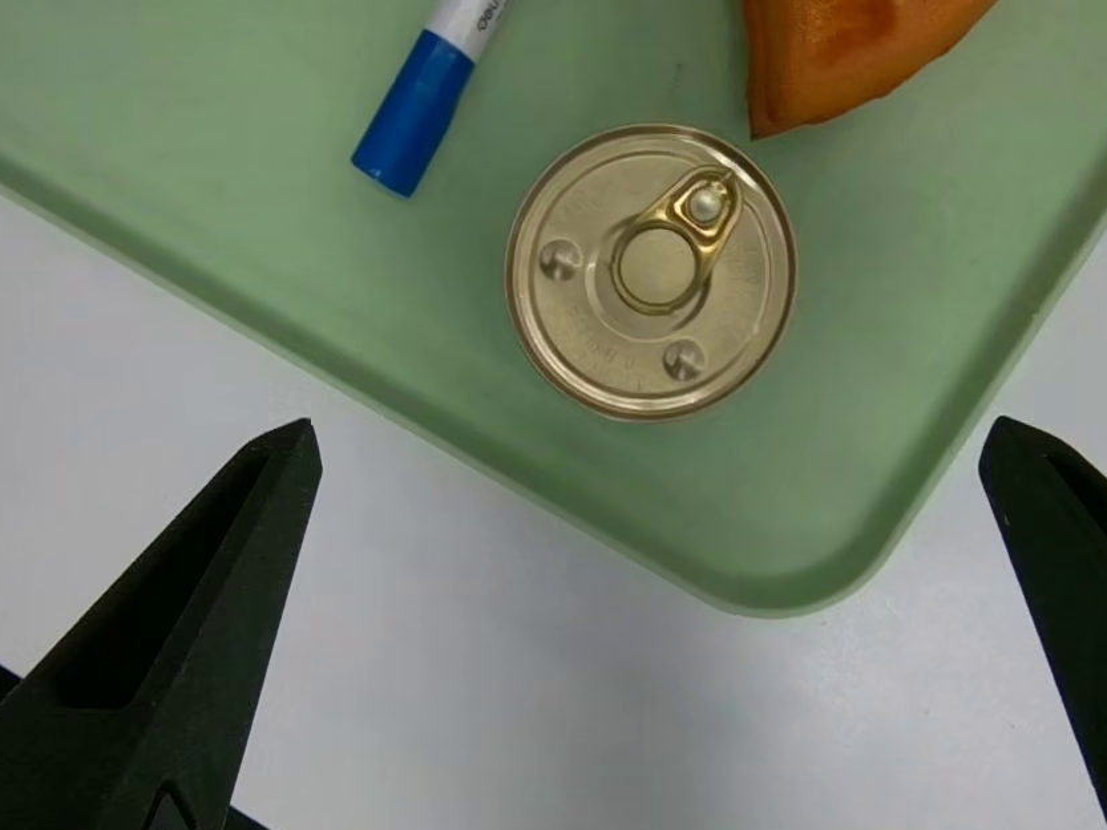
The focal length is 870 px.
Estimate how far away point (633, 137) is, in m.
0.191
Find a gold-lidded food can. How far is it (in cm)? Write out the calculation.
Location: (651, 256)
Opposite edges: (651, 125), (651, 418)
Span in pixels = 418 − 125 = 293 px
Physical span ≈ 6.5 cm
Depth = focal length × physical span / span in pixels = 870 × 6.5 / 293 = 19.3 cm
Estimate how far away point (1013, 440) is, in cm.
10.8
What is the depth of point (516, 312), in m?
0.200
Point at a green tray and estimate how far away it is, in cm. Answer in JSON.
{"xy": [161, 117], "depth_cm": 24.1}
